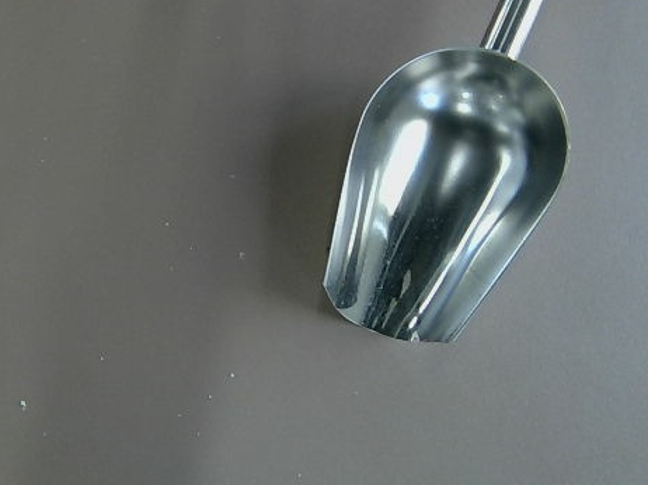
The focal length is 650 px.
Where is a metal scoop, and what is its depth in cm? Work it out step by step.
Position in the image: (460, 154)
Endpoints: (398, 70), (564, 126)
Span in pixels = sqrt((564 - 398)^2 + (126 - 70)^2) = 175 px
Physical span: about 7.8 cm
Depth = focal length * physical span / span in pixels = 650 * 7.8 / 175 = 29.0 cm
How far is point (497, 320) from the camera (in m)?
0.33
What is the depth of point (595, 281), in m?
0.33
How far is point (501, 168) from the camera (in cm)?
31.1
